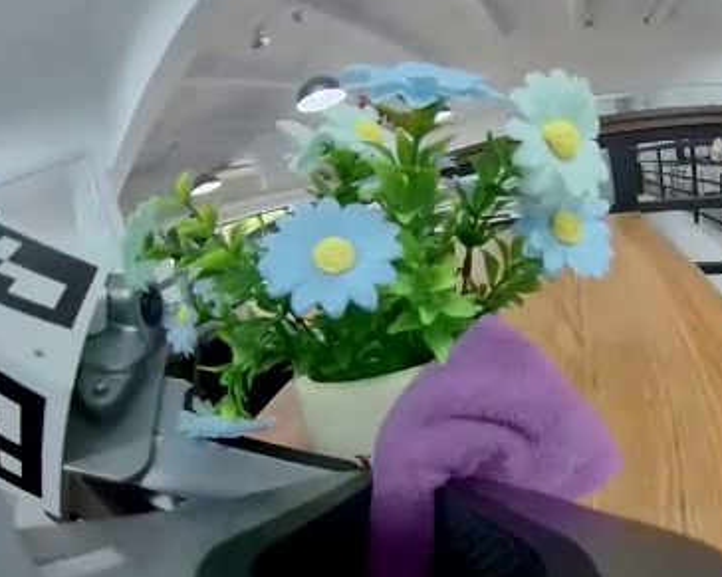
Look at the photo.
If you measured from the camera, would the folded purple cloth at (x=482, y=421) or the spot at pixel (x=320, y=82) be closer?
the folded purple cloth at (x=482, y=421)
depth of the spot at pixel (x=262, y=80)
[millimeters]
about 4031mm
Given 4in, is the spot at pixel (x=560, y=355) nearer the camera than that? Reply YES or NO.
NO
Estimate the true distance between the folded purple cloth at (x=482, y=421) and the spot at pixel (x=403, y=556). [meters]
about 0.057m
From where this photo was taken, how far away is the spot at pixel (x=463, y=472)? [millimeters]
about 85mm
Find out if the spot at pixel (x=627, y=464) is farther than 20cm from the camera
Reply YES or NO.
NO
